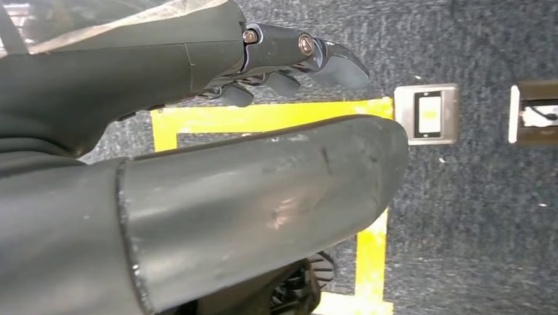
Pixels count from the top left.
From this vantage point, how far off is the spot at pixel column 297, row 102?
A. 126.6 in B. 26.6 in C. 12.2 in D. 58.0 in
B.
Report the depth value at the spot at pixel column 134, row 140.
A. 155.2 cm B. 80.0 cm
B.
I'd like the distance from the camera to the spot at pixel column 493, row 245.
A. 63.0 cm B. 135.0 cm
A.
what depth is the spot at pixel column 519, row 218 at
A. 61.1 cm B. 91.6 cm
A.
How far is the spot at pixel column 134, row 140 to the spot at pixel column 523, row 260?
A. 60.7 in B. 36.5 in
B.
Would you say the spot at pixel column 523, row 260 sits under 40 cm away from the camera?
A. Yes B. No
B.
